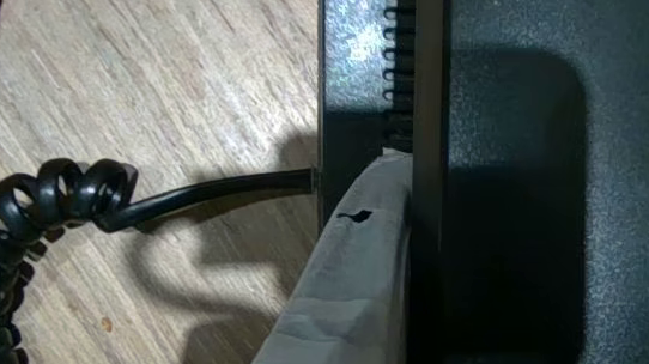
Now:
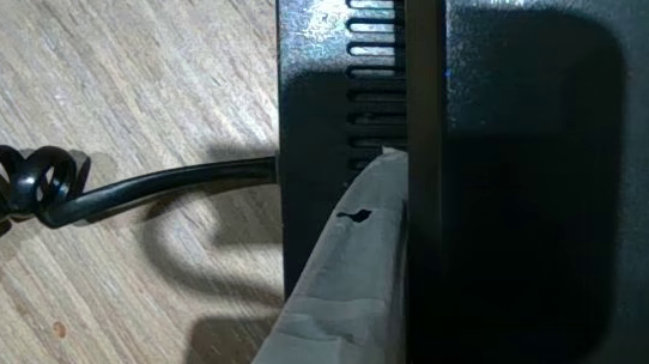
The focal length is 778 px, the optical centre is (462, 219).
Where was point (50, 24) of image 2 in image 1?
[105, 47]
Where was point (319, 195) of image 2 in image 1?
hidden
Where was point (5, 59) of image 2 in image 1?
[63, 79]
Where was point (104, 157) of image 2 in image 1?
[151, 168]
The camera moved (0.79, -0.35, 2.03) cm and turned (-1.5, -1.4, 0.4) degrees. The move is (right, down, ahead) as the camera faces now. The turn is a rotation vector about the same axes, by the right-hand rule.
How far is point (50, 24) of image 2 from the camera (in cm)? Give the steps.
Same point in image 1: (105, 47)
Lens distortion: small
With the camera's turn undone = (105, 47) rotated by (1.5, 1.4, -0.4) degrees = (124, 30)
Disparity in x = 124 - 50 = 74 px
Pixels from centre = 124 - 462 = -338 px
Depth = (focal length * move right - pixels from centre * move ahead) / disparity = (778 * 0.79 - (-338) * 2.03) / 74 = (614.62 - (-686.14)) / 74 = 1300.76 / 74 = 17.6 cm
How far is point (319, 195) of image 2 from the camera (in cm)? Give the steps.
Same point in image 1: hidden, so can't triangulate
Estimated depth: about 15.0 cm
